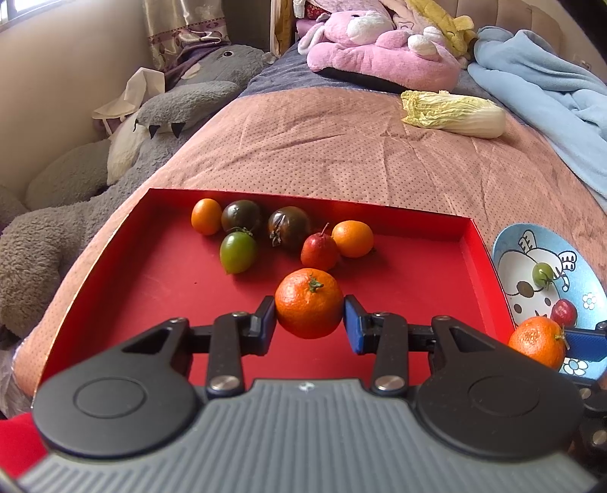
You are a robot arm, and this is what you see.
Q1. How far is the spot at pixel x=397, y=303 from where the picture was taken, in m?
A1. 0.22 m

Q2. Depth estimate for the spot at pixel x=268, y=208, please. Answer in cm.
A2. 26 cm

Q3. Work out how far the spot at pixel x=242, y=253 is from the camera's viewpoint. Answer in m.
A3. 0.22 m

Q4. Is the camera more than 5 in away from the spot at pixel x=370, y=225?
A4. yes

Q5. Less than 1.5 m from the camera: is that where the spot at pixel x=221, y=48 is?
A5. yes

